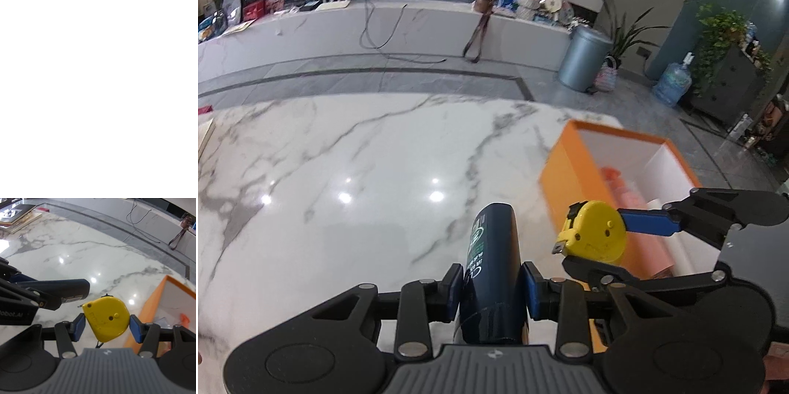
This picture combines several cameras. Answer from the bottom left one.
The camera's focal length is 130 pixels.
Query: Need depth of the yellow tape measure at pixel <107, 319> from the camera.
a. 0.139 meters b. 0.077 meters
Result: a.
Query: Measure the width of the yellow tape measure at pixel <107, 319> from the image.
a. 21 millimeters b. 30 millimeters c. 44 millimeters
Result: c.
